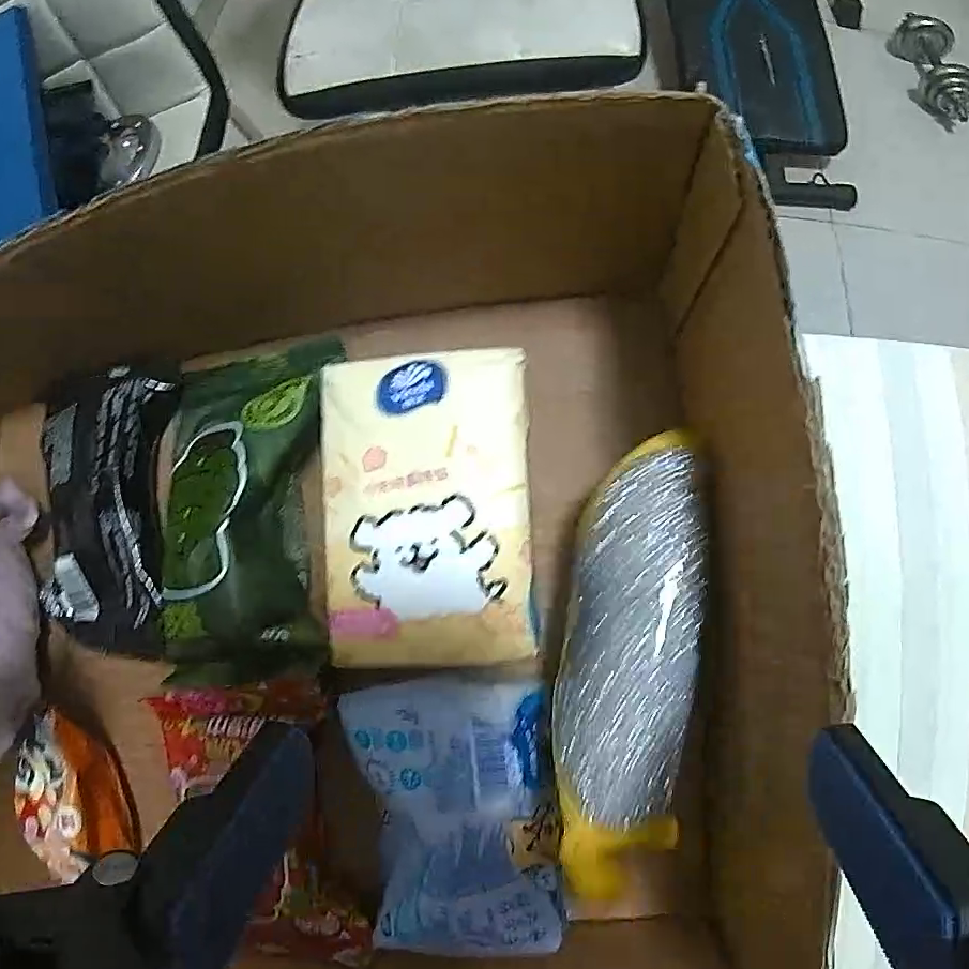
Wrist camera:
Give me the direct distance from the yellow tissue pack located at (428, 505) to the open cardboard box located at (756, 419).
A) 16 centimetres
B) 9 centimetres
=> B)
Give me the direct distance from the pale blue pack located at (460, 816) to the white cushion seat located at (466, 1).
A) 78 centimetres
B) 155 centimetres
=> A)
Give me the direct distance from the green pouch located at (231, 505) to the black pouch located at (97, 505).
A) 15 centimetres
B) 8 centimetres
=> B)
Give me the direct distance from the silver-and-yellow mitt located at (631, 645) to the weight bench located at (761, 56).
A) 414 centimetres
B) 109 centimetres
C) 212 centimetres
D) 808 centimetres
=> B)
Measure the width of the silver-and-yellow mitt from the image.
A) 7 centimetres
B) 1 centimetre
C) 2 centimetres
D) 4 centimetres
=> D)
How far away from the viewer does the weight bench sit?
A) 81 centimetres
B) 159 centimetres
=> A)
